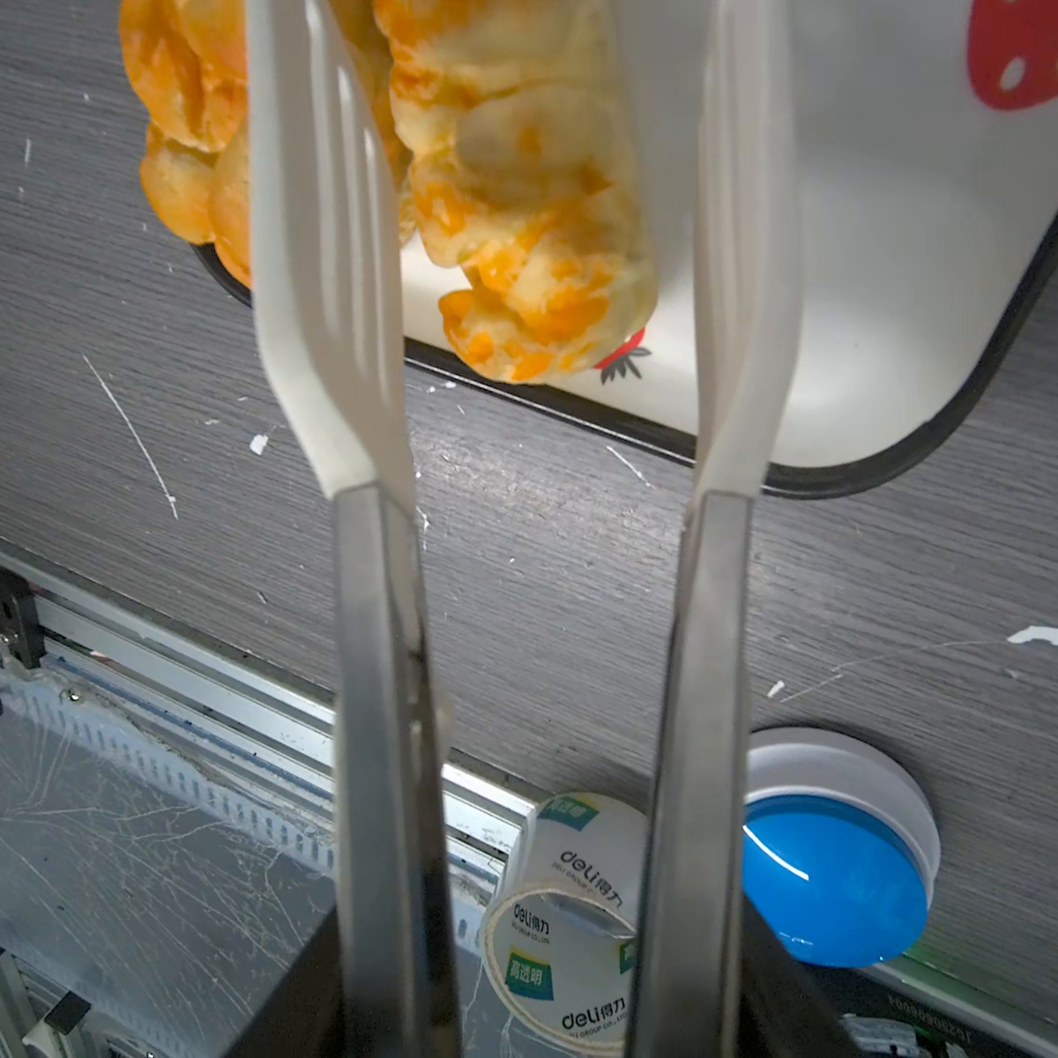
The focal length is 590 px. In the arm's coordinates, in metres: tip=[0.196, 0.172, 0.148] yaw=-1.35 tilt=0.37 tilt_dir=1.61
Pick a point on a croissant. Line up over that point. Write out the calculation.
Croissant: pixel (524, 201)
Going straight down, the gripper lands at: (675, 535)
Gap right in the image ≈ -0.036 m
Gap up in the image ≈ 0.097 m
Image right, in the arm's axes = (cos(yaw), sin(yaw)) = (cos(-1.35), sin(-1.35)) = (0.219, -0.976)
Image up, in the arm's axes = (-sin(yaw), cos(yaw)) = (0.976, 0.219)
Move = gap right · image right + gap up · image up = -0.036 · (0.219, -0.976) + 0.097 · (0.976, 0.219) = (0.087, 0.056) m
New position = tip + move = (0.196, 0.172) + (0.087, 0.056) = (0.283, 0.228) m
Length of the move = √(0.087² + 0.056²) = 0.103 m
Lined up before moving (within 0.02 m)? 0.103 ≥ 0.02, so no
